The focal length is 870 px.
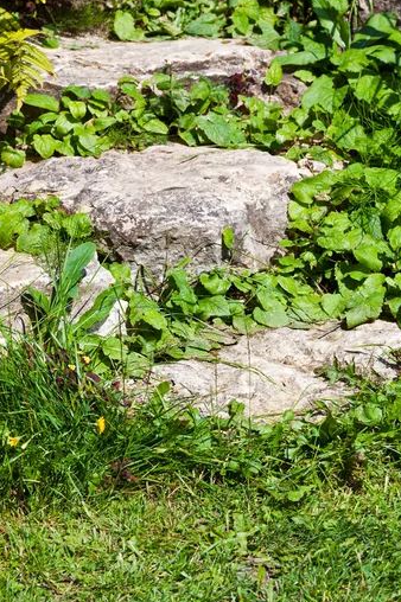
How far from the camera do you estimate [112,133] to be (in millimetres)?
4924

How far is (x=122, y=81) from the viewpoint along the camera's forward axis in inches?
197

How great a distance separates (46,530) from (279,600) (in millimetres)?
898

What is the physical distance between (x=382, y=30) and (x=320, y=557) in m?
3.56

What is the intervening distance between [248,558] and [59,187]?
2273 mm

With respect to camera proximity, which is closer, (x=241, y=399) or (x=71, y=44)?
(x=241, y=399)

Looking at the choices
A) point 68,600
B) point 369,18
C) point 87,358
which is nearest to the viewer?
point 68,600

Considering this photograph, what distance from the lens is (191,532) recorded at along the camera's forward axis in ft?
10.6

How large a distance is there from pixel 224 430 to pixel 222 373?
0.40 metres

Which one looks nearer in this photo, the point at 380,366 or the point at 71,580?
the point at 71,580

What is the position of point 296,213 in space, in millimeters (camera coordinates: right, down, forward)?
(508, -464, 4603)

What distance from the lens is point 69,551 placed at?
124 inches

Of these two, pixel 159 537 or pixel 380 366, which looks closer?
pixel 159 537

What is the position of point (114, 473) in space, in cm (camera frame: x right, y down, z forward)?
(-33, 67, 336)

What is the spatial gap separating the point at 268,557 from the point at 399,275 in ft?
5.45

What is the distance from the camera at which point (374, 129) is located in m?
4.97

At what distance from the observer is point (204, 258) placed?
437cm

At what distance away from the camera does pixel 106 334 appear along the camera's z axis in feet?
13.1

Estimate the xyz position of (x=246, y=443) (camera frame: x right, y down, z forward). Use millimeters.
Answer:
(181, 567, 3453)

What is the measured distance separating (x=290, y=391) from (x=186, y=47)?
8.84 ft

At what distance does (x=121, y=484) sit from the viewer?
3382mm

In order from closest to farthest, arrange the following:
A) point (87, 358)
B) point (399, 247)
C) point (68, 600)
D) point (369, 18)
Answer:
point (68, 600) → point (87, 358) → point (399, 247) → point (369, 18)

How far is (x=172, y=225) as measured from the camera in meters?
4.30
